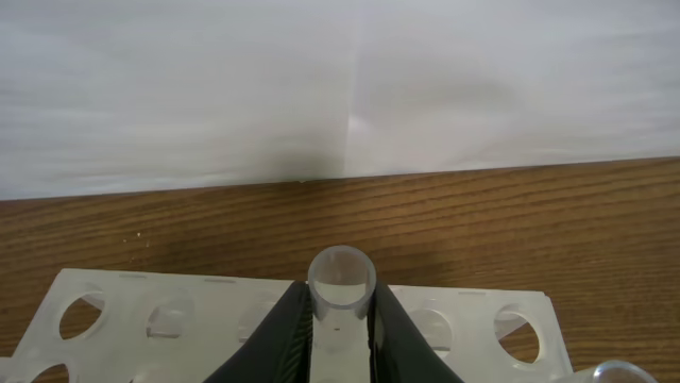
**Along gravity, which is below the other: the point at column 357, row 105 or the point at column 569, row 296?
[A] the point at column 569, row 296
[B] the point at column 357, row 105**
A

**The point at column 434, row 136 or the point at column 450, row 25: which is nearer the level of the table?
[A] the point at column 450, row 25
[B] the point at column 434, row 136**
B

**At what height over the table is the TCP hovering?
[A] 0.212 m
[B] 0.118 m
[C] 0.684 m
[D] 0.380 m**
B

